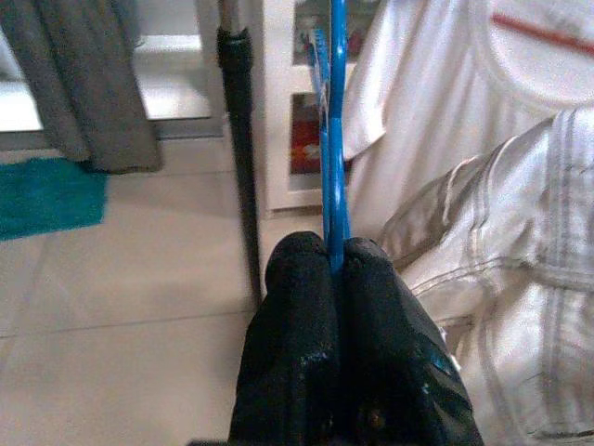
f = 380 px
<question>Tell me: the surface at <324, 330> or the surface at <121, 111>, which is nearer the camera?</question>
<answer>surface at <324, 330></answer>
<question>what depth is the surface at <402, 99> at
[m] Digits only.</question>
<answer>0.468</answer>
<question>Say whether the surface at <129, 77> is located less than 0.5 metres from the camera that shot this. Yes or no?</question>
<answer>no</answer>
